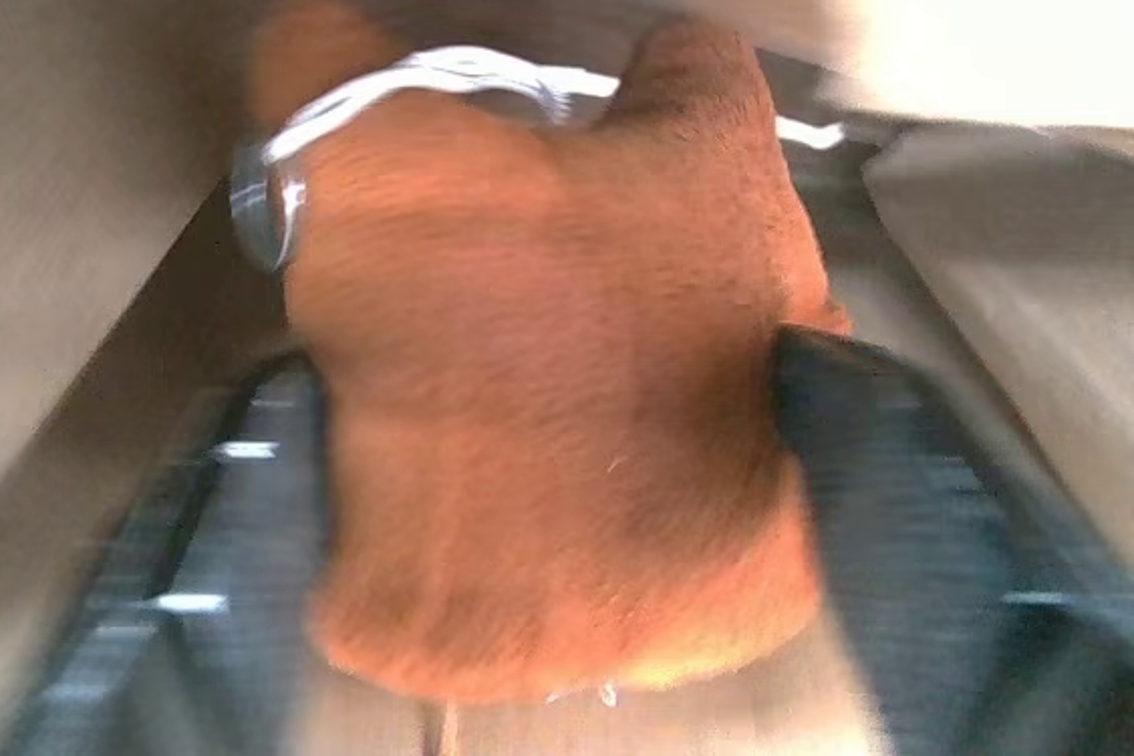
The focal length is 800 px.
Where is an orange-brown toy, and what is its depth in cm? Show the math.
Position in the image: (536, 313)
Edge pixels: (552, 132), (594, 684)
Apparent span = √((594 − 552)² + (684 − 132)²) = 554 px
Physical span ≈ 6.7 cm
Depth = focal length × physical span / apparent span = 800 × 6.7 / 554 = 9.7 cm
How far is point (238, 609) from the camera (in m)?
0.071
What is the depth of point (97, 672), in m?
0.057
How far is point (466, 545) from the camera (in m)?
0.092
